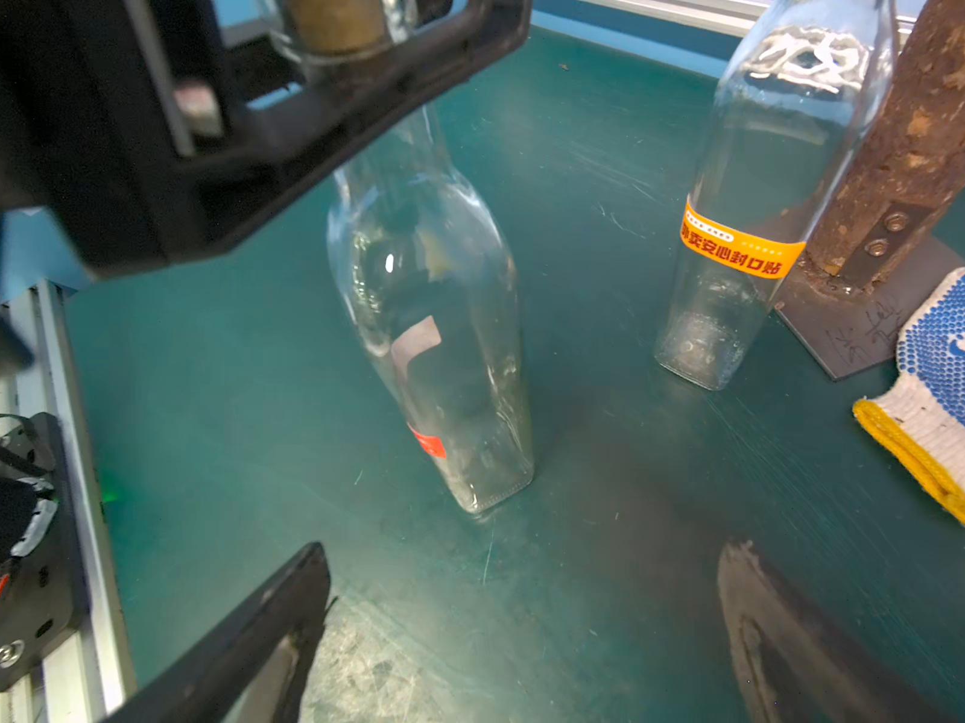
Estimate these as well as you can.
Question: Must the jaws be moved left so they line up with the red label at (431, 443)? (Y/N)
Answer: Y.

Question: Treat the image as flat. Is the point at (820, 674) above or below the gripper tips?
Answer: Below.

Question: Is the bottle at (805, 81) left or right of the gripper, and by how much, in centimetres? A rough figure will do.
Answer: 10 centimetres right.

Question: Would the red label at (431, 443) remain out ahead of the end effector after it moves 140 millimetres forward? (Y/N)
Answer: N.

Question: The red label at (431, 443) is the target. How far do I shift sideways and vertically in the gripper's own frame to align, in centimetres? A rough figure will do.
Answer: 4 centimetres left, 3 centimetres down.

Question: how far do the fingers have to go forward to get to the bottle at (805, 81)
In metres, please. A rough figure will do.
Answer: 0.11 metres.

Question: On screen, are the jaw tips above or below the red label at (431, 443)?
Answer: Below.

